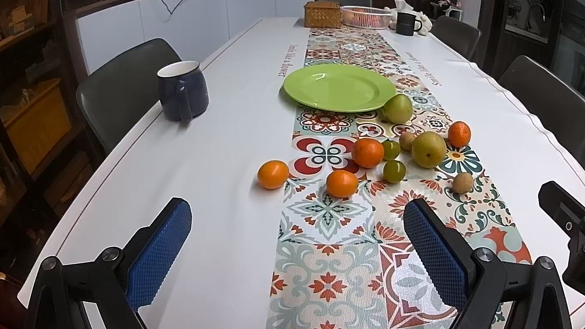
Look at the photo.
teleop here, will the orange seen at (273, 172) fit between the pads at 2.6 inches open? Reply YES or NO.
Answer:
YES.
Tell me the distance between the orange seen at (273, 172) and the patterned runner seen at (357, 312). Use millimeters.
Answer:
171 millimeters.
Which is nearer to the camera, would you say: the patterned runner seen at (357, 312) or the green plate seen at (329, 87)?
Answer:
The patterned runner.
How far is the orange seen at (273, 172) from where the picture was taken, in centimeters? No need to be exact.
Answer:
28 centimeters.
